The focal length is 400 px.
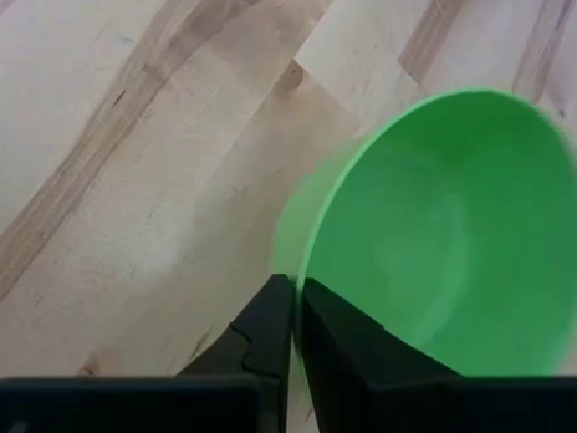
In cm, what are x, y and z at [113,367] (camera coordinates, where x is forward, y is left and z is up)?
(13.0, 5.9, -5.1)

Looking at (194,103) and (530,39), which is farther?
(530,39)

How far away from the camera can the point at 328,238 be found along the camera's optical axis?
0.157 metres

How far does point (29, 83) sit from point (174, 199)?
61 millimetres

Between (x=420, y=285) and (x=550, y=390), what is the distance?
0.146 metres

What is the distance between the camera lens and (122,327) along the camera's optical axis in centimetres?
13.3

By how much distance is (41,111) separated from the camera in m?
0.128

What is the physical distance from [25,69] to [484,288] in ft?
0.629

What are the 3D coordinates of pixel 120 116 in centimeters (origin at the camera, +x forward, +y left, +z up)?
(14.1, 6.1, 3.6)

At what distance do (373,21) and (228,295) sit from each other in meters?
0.153

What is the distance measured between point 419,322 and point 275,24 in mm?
144

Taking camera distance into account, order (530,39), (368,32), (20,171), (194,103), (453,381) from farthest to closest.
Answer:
(530,39)
(368,32)
(194,103)
(20,171)
(453,381)

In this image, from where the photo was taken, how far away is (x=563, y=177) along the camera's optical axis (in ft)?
0.504

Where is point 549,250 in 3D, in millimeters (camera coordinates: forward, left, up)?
(162, -100, -13)

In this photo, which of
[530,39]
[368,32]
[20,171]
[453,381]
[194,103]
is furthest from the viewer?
[530,39]

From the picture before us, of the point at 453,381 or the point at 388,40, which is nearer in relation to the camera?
the point at 453,381

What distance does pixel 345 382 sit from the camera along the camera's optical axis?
6.7cm

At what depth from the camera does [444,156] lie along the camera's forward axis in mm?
164

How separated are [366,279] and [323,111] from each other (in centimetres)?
7.7

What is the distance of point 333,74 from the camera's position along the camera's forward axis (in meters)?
0.190

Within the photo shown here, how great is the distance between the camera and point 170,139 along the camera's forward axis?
0.149 m

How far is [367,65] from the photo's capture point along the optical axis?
0.201 m

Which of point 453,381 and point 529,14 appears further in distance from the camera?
point 529,14
